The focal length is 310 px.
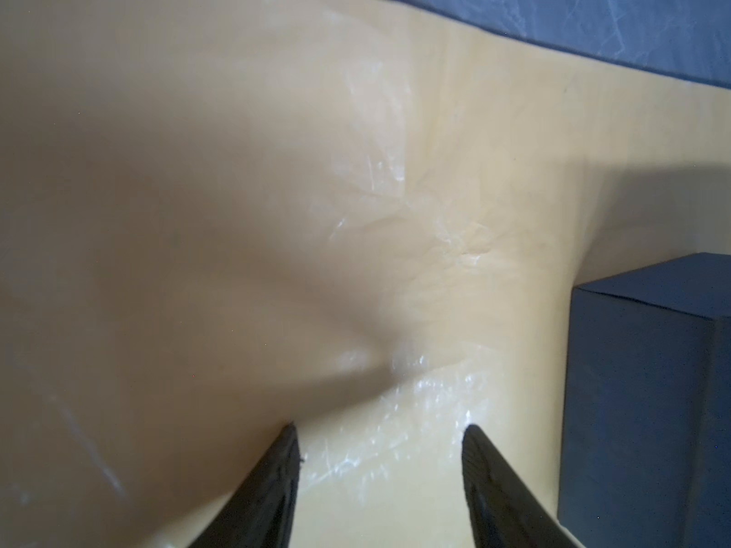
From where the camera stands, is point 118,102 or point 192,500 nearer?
point 118,102

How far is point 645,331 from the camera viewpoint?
0.371 ft

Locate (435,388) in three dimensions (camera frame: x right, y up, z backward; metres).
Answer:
(0.027, -0.041, -0.117)

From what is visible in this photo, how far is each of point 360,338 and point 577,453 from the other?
133 millimetres

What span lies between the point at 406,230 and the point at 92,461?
0.331 feet

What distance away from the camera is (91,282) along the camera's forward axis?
0.245 ft

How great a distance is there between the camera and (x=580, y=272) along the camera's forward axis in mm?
140

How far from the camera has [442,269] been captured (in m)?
0.11

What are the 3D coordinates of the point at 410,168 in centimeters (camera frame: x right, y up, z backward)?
(1.5, 3.2, -9.9)

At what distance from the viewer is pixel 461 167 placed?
0.347ft

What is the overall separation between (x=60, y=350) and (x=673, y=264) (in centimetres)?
25.2

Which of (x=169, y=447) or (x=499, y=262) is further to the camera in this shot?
(x=499, y=262)

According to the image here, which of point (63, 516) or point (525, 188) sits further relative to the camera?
point (525, 188)

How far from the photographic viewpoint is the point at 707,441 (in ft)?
0.33

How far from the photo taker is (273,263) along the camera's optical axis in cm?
8.8

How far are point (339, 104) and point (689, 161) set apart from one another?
8.11 inches

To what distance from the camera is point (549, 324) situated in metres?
0.14
